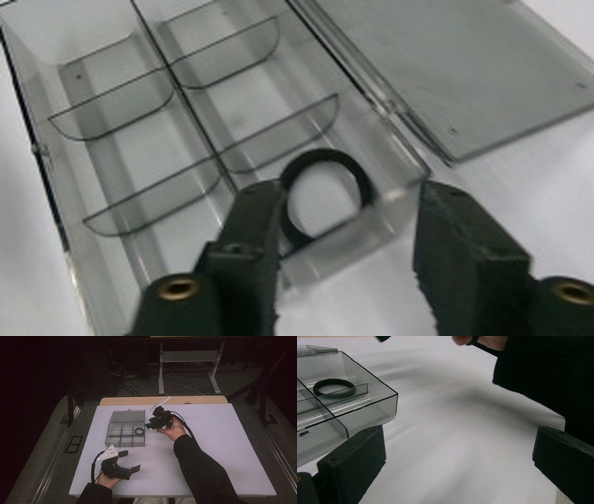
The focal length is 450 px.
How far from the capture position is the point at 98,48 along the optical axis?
10.41 inches

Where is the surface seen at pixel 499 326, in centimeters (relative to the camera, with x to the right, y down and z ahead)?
(3.2, 2.5, 7.0)

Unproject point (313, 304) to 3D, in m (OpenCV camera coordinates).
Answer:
(0.007, 0.056, 0.184)

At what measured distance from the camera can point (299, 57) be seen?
232mm

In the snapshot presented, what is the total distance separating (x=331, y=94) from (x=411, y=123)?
46 millimetres

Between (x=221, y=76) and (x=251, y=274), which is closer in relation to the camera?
(x=251, y=274)

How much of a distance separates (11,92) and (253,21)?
145mm

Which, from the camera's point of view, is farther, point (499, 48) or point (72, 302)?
point (499, 48)

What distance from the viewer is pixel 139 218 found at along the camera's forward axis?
7.86 inches

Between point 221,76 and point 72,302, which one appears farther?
point 221,76

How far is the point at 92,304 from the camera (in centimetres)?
16.7

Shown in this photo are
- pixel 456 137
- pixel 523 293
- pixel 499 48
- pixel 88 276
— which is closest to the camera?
pixel 523 293

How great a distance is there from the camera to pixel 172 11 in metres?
0.270

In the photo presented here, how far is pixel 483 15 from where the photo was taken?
25.4 centimetres

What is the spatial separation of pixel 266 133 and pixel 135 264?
82mm

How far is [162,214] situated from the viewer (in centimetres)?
20.6

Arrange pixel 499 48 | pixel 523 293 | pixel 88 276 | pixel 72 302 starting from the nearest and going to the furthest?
pixel 523 293 → pixel 88 276 → pixel 72 302 → pixel 499 48

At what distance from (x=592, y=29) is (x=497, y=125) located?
8.7cm

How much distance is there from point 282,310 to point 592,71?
195 mm

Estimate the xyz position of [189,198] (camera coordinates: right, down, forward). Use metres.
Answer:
(-0.049, 0.014, 0.208)

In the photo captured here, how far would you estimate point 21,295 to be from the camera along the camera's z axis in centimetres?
19.8

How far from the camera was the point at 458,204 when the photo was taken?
0.086 m
